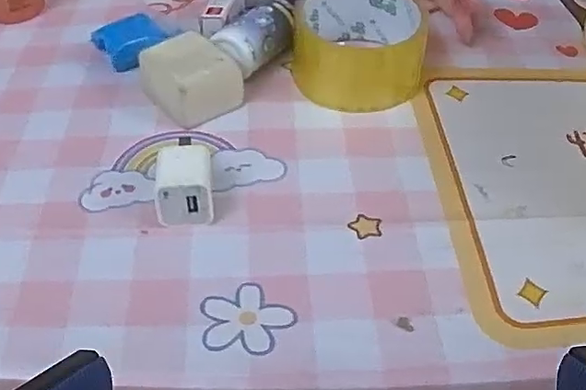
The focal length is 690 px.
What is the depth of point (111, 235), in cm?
31.8
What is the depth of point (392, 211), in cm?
34.1
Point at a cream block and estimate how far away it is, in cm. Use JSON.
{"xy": [190, 81], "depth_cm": 36.7}
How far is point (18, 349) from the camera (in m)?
0.266
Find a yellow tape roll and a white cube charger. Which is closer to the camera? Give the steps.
Yellow tape roll: at (358, 44), depth ≈ 38.1 cm
White cube charger: at (185, 191), depth ≈ 31.2 cm
Comparison: 31.2 < 38.1
Answer: white cube charger
